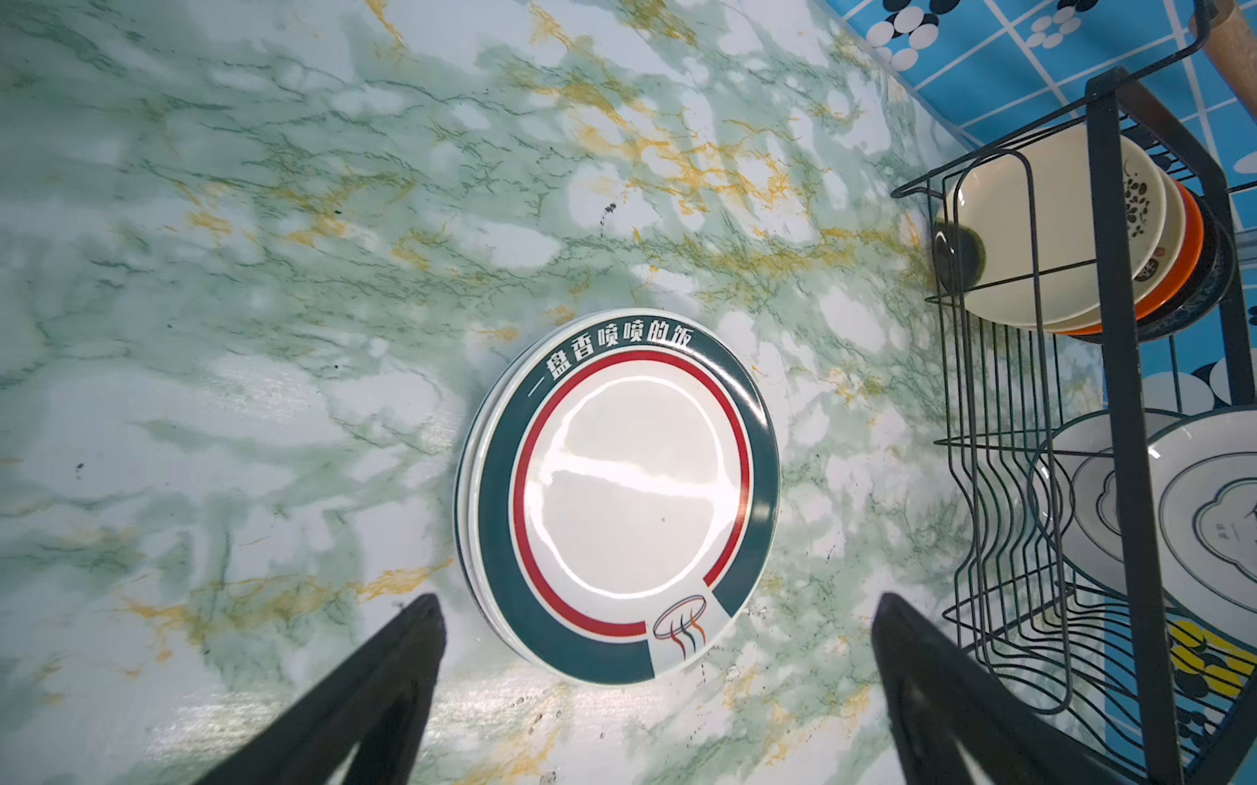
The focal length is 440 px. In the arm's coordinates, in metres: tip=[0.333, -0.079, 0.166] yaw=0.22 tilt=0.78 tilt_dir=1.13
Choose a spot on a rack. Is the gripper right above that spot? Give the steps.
Rack: pixel (1141, 668)
Going straight down, the gripper lands at: (507, 517)
Offset right in the image: about 0.329 m
Offset up in the image: about -0.094 m
Image right, in the arm's axes = (cos(yaw), sin(yaw)) = (cos(0.22), sin(0.22)) = (0.976, 0.218)
Image up, in the arm's axes = (-sin(yaw), cos(yaw)) = (-0.218, 0.976)
Move = offset right * image right + offset up * image up = 0.329 * (0.976, 0.218) + (-0.094) * (-0.218, 0.976) = (0.342, -0.020) m
Target = tip + move = (0.333, -0.079) + (0.342, -0.020) = (0.675, -0.099) m
Length of the move = sqrt(0.342^2 + (-0.020)^2) = 0.343 m
Lined up (within 0.02 m)? 0.343 >= 0.02, so no
